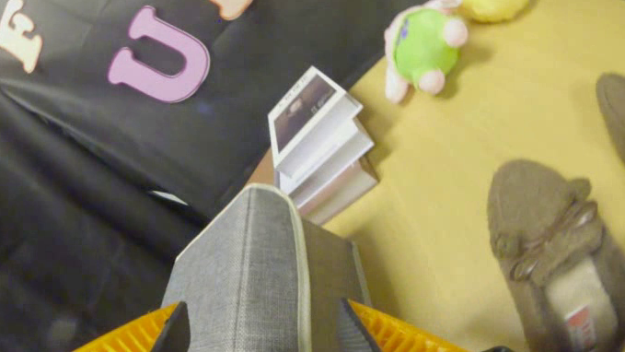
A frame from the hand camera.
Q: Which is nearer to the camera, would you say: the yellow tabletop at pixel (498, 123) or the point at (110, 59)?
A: the yellow tabletop at pixel (498, 123)
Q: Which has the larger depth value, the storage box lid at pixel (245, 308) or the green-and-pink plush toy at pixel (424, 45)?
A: the green-and-pink plush toy
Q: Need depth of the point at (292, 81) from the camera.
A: 85.5cm
